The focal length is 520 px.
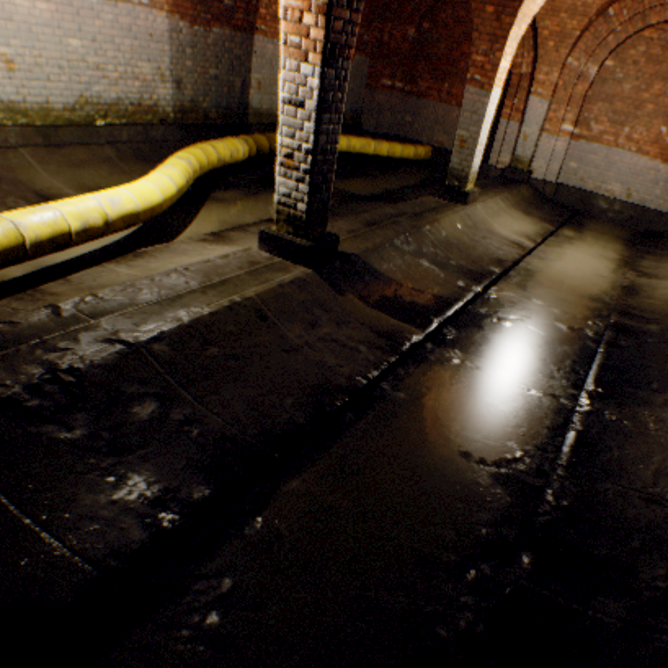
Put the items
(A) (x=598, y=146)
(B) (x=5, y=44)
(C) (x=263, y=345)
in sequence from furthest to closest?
1. (A) (x=598, y=146)
2. (B) (x=5, y=44)
3. (C) (x=263, y=345)

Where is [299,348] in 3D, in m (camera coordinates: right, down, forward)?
(-0.28, 0.15, 4.69)

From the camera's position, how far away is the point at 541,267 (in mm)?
8667

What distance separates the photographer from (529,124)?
12727 millimetres

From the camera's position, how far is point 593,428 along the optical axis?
4.25m

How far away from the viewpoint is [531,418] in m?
4.51

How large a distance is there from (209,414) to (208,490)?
2.30 feet

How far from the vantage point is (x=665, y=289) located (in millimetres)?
7987

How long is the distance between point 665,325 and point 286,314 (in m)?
5.08

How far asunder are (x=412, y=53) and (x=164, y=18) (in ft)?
24.9

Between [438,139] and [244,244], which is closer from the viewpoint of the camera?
[244,244]

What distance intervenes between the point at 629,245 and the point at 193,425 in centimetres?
1088

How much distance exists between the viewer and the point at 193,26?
32.5ft

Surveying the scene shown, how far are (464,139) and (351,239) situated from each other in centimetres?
393

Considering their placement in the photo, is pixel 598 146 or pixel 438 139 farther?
pixel 438 139

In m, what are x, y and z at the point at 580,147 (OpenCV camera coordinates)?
(6.11, -4.53, 12.82)

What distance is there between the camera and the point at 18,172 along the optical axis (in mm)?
7708

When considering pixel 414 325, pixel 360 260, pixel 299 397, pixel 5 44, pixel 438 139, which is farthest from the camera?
pixel 438 139

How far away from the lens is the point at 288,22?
4963 mm

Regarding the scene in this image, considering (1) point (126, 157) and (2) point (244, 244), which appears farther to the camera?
(1) point (126, 157)

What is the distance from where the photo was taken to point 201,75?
34.1ft

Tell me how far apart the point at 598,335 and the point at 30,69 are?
836 cm

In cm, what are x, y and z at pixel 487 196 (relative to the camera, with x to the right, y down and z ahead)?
(314, -272, 1064)
